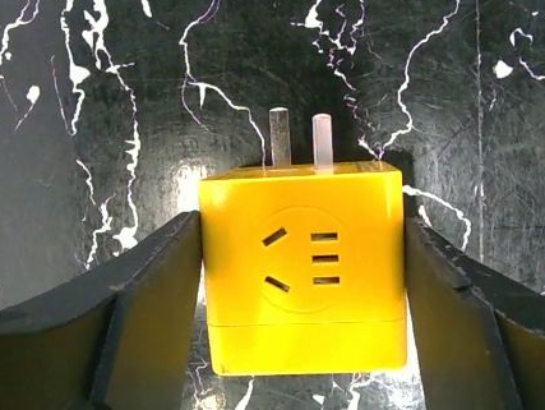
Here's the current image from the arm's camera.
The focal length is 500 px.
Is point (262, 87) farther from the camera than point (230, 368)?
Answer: Yes
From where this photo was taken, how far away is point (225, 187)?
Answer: Maybe 14.2 centimeters.
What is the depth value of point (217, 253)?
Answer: Estimated at 14.4 centimeters.
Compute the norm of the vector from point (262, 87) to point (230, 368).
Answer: Looks like 10.5 centimeters.
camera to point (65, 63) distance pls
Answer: Maybe 20.5 centimeters.
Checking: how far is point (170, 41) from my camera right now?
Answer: 19.8 centimeters or so.
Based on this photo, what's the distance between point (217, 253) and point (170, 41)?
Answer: Estimated: 9.9 centimeters.
